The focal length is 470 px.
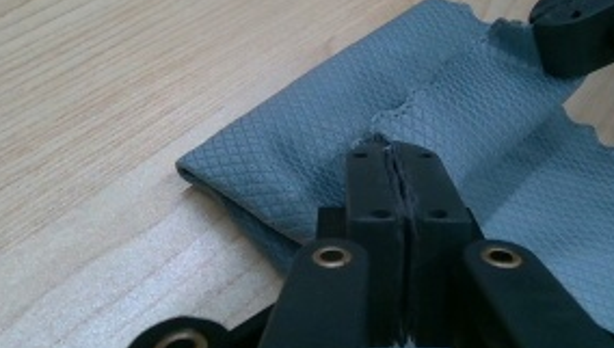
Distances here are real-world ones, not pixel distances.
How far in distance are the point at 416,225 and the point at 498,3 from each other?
169 mm

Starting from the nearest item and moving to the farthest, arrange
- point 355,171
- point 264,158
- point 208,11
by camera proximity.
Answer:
point 355,171 → point 264,158 → point 208,11

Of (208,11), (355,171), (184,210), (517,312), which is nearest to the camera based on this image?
(517,312)

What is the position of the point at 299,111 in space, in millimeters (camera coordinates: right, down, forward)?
(-2, -18, 134)

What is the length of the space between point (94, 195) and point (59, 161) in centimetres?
1.7

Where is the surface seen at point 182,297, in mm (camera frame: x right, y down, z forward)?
(-32, 32, 127)

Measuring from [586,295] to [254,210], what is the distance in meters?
0.09

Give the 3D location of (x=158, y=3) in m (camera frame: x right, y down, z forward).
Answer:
(-0.057, -0.067, 0.183)

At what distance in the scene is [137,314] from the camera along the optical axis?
0.407 feet

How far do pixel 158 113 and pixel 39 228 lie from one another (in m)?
0.05

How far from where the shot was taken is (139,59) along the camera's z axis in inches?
6.61

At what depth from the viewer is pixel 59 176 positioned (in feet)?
0.47

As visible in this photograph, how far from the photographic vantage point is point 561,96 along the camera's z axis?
13.0cm

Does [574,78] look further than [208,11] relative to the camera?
No

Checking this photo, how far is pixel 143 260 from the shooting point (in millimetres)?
132

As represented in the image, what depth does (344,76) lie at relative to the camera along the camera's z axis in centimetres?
15.2

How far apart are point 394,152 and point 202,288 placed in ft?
0.21

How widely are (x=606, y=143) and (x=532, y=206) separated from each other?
0.198 feet

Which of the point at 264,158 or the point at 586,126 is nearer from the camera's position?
the point at 264,158

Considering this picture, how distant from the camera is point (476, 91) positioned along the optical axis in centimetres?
12.5

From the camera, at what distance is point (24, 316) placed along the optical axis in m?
0.12

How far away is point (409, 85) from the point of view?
15.4cm

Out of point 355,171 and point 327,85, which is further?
point 327,85
